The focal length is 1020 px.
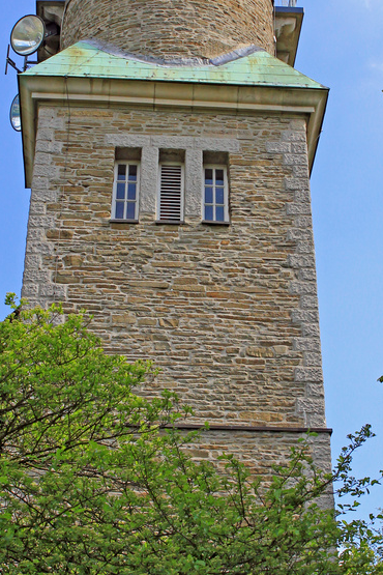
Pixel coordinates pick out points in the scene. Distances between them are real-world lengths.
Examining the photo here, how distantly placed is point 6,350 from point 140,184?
5071mm

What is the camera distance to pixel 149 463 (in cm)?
796

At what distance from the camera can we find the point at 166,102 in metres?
13.8

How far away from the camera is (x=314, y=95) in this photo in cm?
1408

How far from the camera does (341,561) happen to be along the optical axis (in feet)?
26.1

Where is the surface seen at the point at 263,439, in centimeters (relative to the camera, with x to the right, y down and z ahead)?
(78, 164, 1104)

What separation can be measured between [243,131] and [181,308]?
3120mm

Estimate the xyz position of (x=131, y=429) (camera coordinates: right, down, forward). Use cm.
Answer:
(-55, 131, 944)

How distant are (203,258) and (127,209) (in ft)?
4.12

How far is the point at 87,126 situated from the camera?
45.2 ft

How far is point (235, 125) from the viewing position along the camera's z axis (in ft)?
45.6

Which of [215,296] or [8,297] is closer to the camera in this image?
[8,297]

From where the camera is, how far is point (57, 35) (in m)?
18.1

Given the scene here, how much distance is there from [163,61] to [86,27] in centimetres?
198

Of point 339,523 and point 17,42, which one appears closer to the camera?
point 339,523

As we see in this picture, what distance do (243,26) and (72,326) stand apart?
334 inches

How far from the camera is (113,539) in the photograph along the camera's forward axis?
741 cm

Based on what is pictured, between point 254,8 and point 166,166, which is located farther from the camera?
point 254,8

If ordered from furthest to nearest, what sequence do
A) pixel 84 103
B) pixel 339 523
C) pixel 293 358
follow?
pixel 84 103, pixel 293 358, pixel 339 523

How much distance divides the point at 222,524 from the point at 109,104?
7.98 metres

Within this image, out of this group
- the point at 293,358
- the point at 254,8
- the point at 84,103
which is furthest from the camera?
the point at 254,8

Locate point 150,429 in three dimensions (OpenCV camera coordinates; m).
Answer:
(-0.34, 1.19, 8.61)

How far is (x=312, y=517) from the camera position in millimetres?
7740
